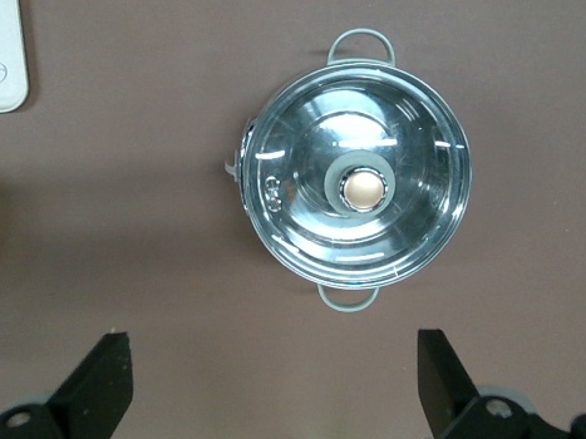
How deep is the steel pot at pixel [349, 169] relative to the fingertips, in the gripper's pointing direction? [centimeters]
31.2cm.

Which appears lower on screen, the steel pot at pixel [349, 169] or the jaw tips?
The jaw tips.

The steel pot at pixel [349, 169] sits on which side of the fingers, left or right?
Right.

